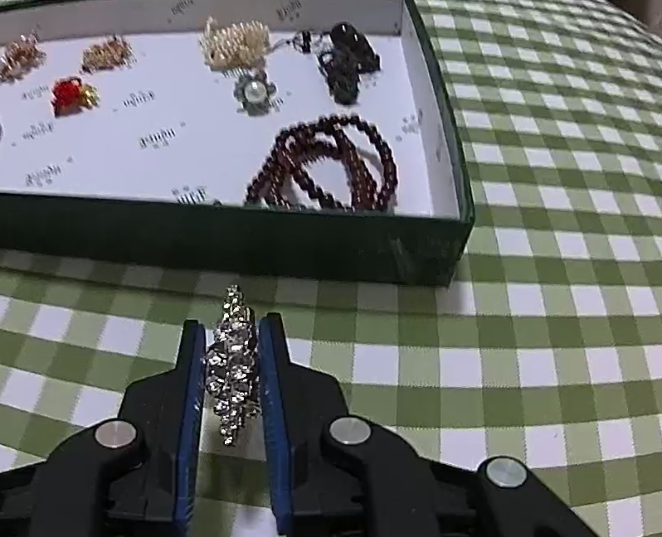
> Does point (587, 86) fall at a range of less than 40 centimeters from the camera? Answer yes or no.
yes
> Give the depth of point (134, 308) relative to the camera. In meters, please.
0.171 meters
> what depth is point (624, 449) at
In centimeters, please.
14.5 centimeters
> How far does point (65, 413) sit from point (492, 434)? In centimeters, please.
13.5 centimeters
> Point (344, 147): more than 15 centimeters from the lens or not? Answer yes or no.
yes
